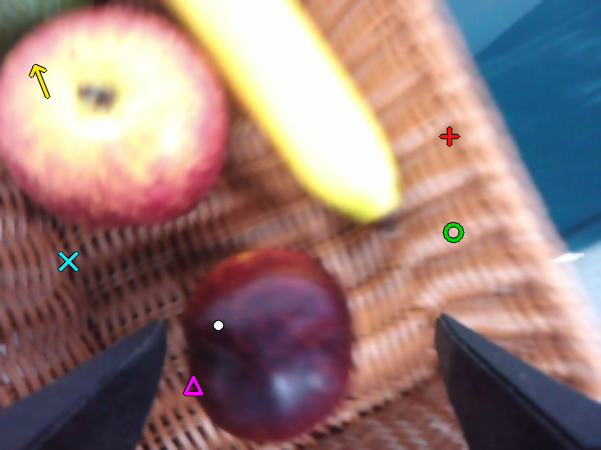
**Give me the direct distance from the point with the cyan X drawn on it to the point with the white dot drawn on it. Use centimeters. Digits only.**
8.1

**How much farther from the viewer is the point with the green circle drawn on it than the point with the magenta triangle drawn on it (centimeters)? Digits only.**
3.0

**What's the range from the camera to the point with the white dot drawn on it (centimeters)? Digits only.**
13.3

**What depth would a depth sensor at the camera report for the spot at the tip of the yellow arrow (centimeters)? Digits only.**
12.3

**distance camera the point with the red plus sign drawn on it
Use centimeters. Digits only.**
16.0

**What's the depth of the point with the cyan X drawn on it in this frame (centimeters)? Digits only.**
17.6

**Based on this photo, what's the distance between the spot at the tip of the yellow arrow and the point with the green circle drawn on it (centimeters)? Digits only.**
14.8

